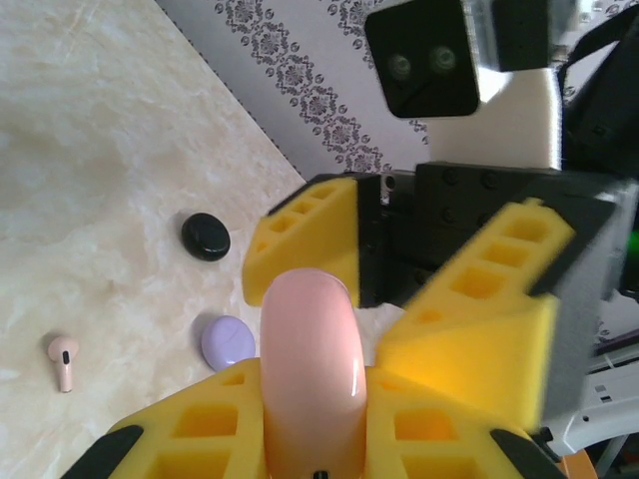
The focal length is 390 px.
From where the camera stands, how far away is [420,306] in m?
0.092

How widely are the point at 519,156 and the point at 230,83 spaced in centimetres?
59.7

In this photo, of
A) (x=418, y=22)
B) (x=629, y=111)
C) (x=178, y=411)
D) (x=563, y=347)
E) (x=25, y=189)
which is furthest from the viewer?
(x=25, y=189)

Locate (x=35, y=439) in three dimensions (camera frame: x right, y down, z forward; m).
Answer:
(-0.150, 0.106, 0.209)

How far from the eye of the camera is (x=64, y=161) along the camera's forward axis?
0.309 m

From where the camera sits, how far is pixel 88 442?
8.93 inches

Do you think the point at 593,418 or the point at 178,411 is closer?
the point at 178,411

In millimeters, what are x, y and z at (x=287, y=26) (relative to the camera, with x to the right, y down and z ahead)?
(-39, -327, 589)

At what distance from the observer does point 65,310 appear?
0.254 m

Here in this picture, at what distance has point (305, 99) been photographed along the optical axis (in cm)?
63.3

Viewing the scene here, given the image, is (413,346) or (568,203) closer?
(413,346)

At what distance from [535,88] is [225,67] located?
0.601 metres

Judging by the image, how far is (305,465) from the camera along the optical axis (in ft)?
0.219

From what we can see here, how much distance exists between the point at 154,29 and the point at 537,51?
1.722ft

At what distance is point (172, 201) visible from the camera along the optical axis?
379 millimetres

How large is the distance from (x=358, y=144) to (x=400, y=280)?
1.644 ft

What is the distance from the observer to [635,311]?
65.5cm

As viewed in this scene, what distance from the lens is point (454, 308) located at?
8.8cm

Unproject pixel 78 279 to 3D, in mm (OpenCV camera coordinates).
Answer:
(-163, 26, 271)

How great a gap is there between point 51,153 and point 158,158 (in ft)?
0.341

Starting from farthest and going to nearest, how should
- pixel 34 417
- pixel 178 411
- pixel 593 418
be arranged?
1. pixel 593 418
2. pixel 34 417
3. pixel 178 411

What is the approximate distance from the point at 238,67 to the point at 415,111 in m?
0.562

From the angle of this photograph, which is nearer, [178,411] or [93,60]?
[178,411]
